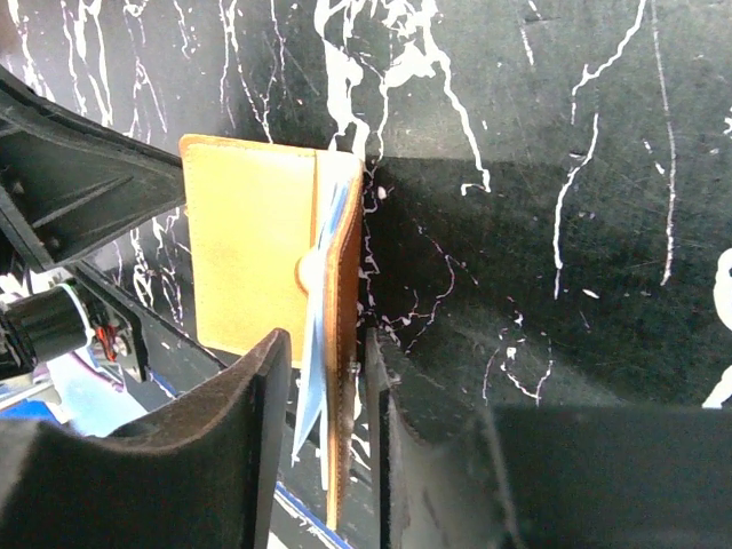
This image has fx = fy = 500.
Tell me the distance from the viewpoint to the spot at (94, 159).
21.8 centimeters

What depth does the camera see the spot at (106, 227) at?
23.6 centimeters

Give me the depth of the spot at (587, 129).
13.2 centimeters

